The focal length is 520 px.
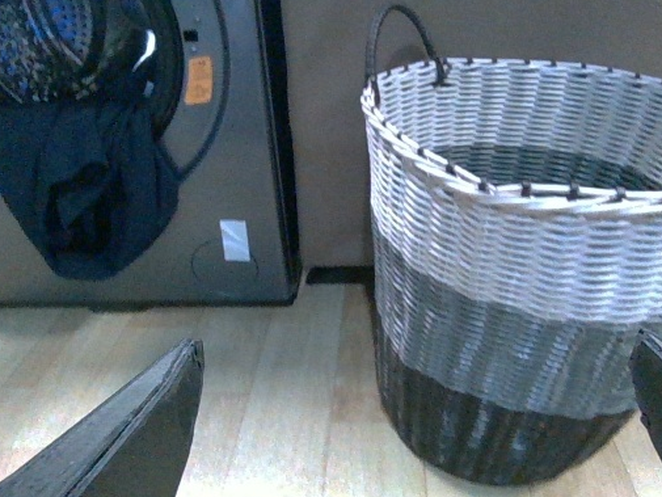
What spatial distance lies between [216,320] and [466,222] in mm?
591

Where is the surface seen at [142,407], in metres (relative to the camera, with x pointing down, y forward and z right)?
(0.024, 0.081, -0.028)

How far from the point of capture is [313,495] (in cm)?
66.1

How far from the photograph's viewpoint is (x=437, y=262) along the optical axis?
474 mm

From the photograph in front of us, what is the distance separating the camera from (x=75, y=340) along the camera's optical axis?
890 millimetres

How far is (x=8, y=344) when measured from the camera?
0.892 metres

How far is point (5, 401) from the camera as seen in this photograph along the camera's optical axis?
798 mm

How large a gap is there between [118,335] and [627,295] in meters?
0.770

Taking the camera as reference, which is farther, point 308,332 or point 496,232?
point 308,332

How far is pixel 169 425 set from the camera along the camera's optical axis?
88 millimetres

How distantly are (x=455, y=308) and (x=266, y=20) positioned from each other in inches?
17.32

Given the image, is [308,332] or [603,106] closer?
[603,106]

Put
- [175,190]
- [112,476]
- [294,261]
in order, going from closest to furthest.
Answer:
[112,476]
[175,190]
[294,261]

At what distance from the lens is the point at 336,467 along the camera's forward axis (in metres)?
0.687

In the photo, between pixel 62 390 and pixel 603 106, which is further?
pixel 62 390

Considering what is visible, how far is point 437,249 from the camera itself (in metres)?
0.466

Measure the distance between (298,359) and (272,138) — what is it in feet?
1.130

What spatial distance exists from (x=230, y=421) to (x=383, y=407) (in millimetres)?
217

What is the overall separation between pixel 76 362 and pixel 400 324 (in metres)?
0.557

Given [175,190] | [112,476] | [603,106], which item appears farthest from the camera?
[175,190]

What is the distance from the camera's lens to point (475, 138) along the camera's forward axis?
2.257 ft

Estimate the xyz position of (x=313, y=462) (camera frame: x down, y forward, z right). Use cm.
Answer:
(28.1, 69.6, -2.1)

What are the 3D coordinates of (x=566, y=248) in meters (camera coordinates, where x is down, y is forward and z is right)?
(0.000, 0.400, 0.186)
